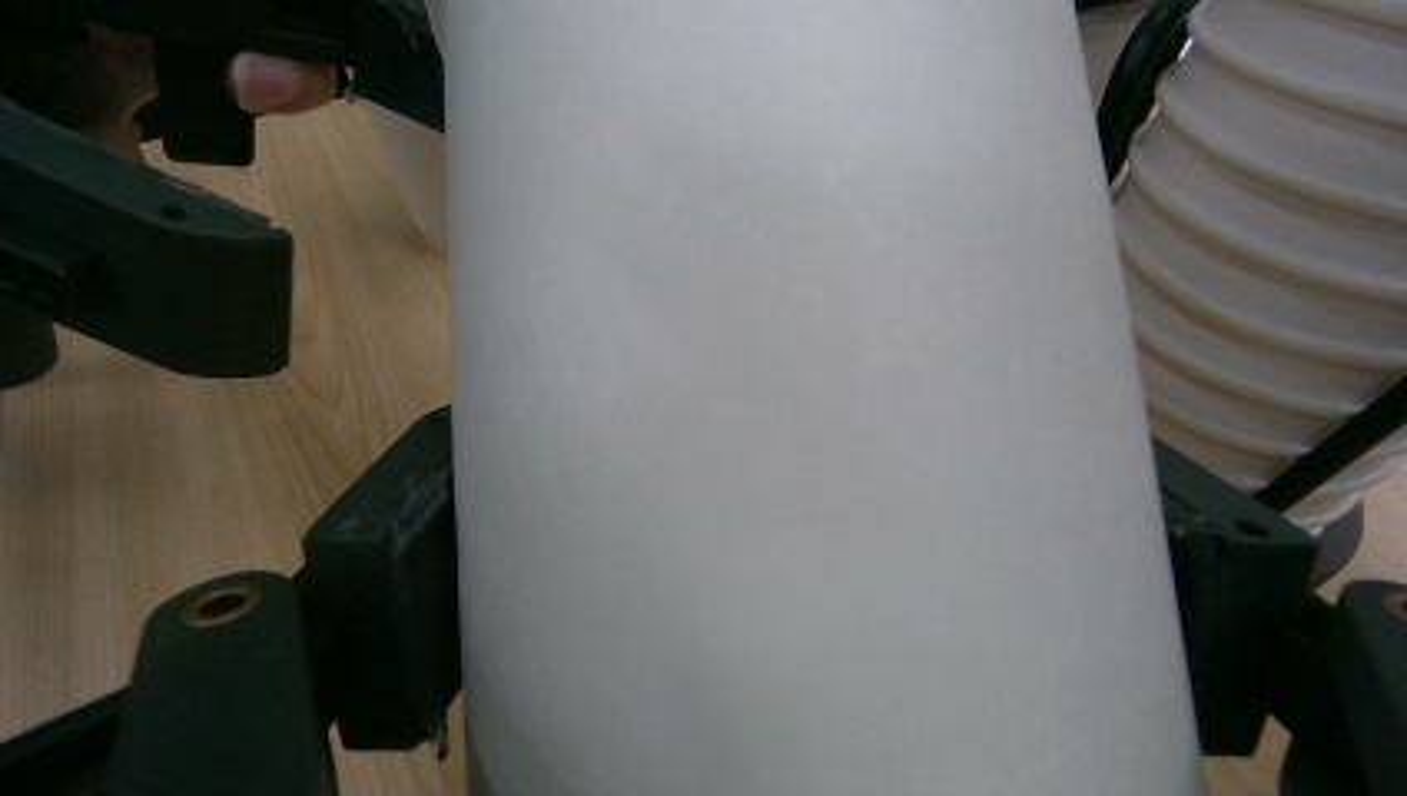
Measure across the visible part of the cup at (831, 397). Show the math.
True size ≈ 6.2 cm
Endpoints: (456, 408), (1140, 388)
Size in pixels = sqrt((1140 - 456)^2 + (408 - 388)^2) = 684 px
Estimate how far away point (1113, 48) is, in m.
0.182
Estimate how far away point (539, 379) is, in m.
0.060
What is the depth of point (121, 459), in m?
0.234
